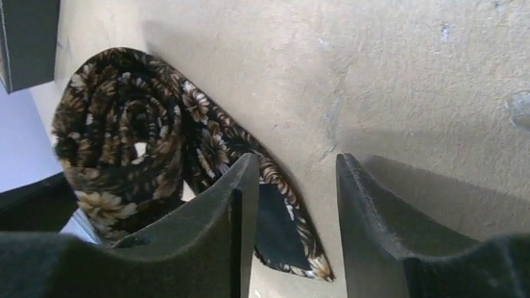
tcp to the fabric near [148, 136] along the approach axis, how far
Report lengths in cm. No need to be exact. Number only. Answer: 5
